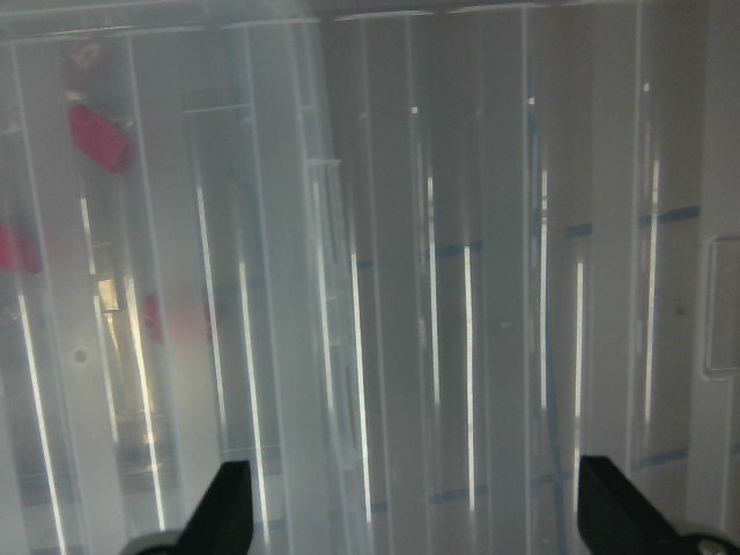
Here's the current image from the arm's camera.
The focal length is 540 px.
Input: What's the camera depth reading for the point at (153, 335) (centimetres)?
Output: about 31.4 centimetres
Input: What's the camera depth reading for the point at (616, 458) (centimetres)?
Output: about 34.4 centimetres
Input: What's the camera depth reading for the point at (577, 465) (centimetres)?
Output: about 34.3 centimetres
